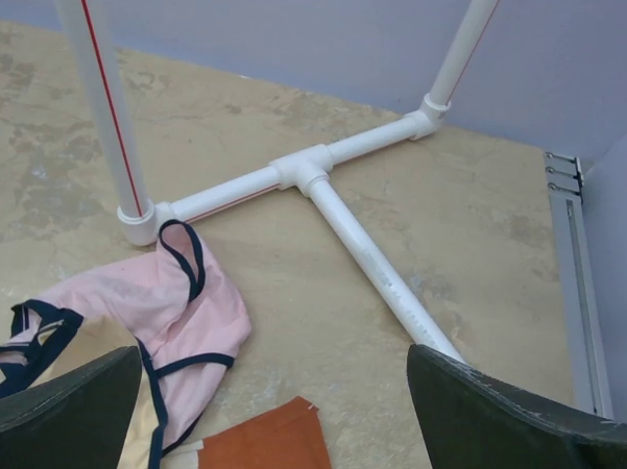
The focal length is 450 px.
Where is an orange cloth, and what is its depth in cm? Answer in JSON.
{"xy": [269, 452], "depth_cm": 33.7}
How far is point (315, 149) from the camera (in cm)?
50.1
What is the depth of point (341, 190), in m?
0.515
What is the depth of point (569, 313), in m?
0.469
